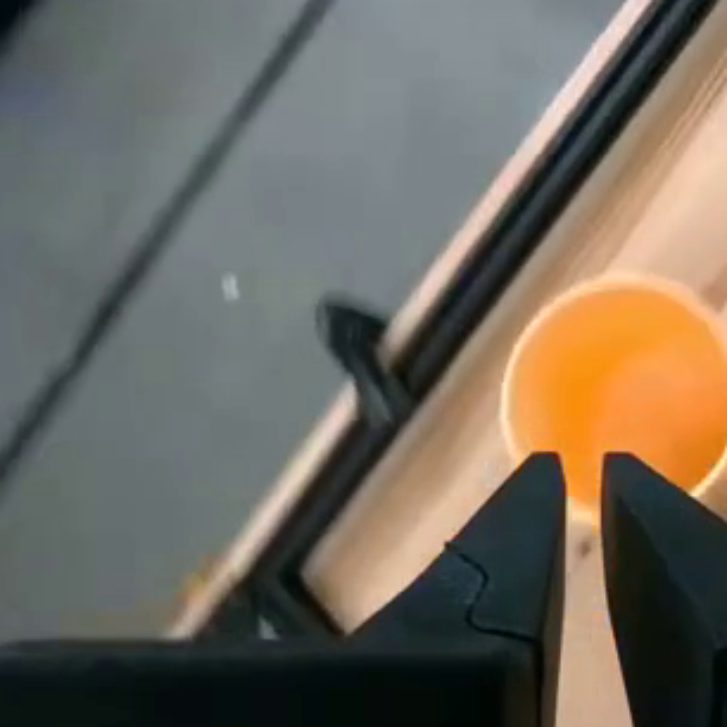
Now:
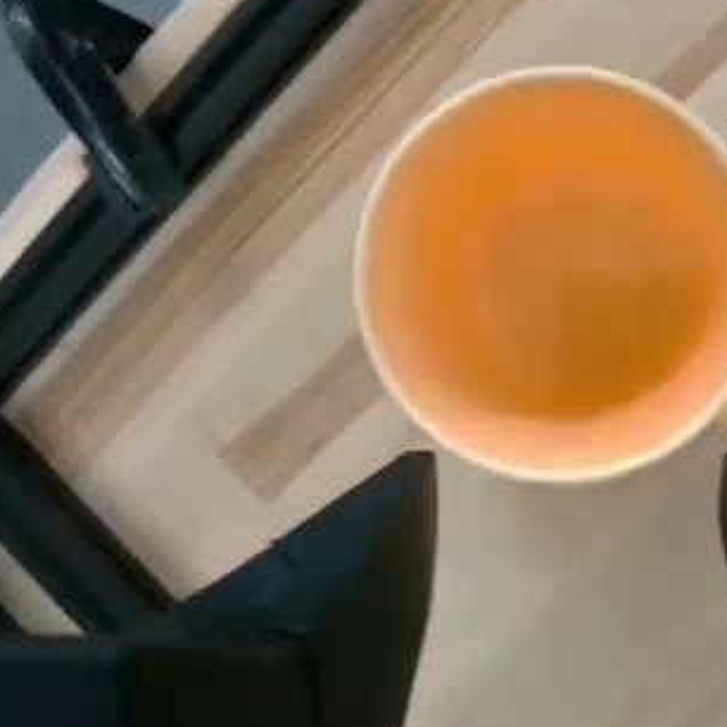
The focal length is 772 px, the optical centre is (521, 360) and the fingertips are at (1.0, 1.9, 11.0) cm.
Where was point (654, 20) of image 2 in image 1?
[701, 250]
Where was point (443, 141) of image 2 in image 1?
[552, 334]
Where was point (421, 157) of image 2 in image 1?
[534, 347]
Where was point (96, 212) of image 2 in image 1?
[359, 430]
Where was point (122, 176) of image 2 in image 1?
[377, 402]
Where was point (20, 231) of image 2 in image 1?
[313, 449]
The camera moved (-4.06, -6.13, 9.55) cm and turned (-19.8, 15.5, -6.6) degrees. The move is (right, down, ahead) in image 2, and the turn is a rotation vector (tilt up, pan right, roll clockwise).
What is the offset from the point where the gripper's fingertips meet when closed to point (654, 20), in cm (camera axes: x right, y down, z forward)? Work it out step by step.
Same point in image 1: (701, 250)
Lens distortion: small
Without the rotation = (701, 250) rotated by (19.8, -15.5, 6.6) degrees = (524, -30)
Disparity in x = 524 - 654 = -130 px
Pixels from centre = 524 - 521 = 3 px
Depth = (focal length * move right - pixels from centre * move ahead) / disparity = (772 * (-4.06) - 3 * 9.55) / (-130) = (-3134.32 - 28.65) / (-130) = -3162.97 / (-130) = 24.3 cm
Right of the camera = (x - centre x) * depth / focal length = (654 - 521) * 24.3 / 772 = 4.2 cm
Down from the camera = (y - centre y) * depth / focal length = (20 - 360) * 24.3 / 772 = -10.7 cm
From the fingertips = (right, down, depth) - fingertips = (4.2, -10.7, 24.3) - (1.0, 1.9, 11.0) = (3.2, -12.6, 13.3) cm
Between the fingers? no
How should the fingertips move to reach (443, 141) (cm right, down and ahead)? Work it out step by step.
Same point in image 1: (552, 334)
Lens distortion: small
Without the rotation = (552, 334) rotated by (19.8, -15.5, 6.6) degrees = (352, 38)
Disparity in y = 38 - 141 = -103 px
Pixels from centre = 38 - 360 = -322 px
Depth = (focal length * move down - pixels from centre * move ahead) / disparity = (772 * (-6.13) - (-322) * 9.55) / (-103) = (-4732.36 - (-3075.1)) / (-103) = -1657.26 / (-103) = 16.1 cm
Right of the camera = (x - centre x) * depth / focal length = (443 - 521) * 16.1 / 772 = -1.6 cm
Down from the camera = (y - centre y) * depth / focal length = (141 - 360) * 16.1 / 772 = -4.6 cm
From the fingertips = (right, down, depth) - fingertips = (-1.6, -4.6, 16.1) - (1.0, 1.9, 11.0) = (-2.6, -6.5, 5.1) cm
Between the fingers? no
